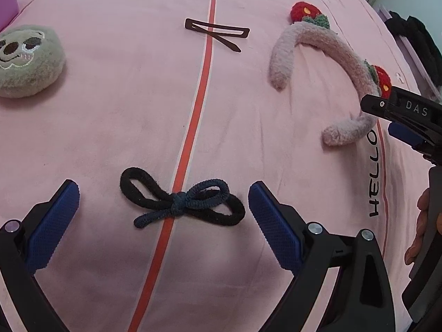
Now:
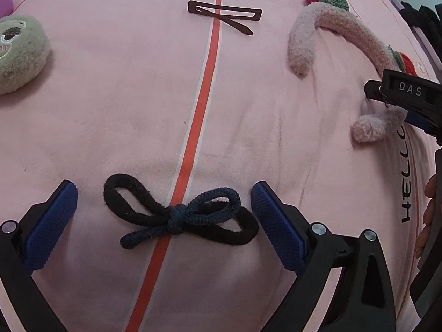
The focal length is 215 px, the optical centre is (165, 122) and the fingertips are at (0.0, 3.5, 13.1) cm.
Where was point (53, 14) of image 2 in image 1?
[61, 21]
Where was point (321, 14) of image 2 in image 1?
[302, 32]
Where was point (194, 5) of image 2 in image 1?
[190, 23]
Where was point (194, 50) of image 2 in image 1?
[189, 63]
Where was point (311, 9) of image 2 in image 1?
[293, 29]
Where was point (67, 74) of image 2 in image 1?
[80, 81]
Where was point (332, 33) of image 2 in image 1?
[313, 48]
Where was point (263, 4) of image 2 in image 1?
[251, 19]
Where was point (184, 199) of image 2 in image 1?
[183, 187]
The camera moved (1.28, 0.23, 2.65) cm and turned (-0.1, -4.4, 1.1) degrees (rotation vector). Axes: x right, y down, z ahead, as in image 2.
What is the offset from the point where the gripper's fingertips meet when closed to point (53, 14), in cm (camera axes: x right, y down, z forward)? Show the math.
In image 1: (61, 21)
Lens distortion: too large to triangulate
Estimated depth ≈ 18.4 cm
Right of the camera ≈ -11.8 cm
Down from the camera ≈ -11.4 cm
From the fingertips = (right, down, depth) - fingertips = (-11.8, -11.4, 18.4) - (0.0, 3.5, 13.1) = (-11.8, -14.9, 5.3) cm
Would closing now pinch that exact spot? no
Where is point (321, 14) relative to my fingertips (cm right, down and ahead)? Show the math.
In image 1: (302, 32)
Lens distortion: too large to triangulate
Estimated depth ≈ 15.4 cm
Right of the camera ≈ 15.9 cm
Down from the camera ≈ -10.9 cm
From the fingertips = (right, down, depth) - fingertips = (15.9, -10.9, 15.4) - (0.0, 3.5, 13.1) = (15.9, -14.4, 2.3) cm
Would closing now pinch that exact spot? no
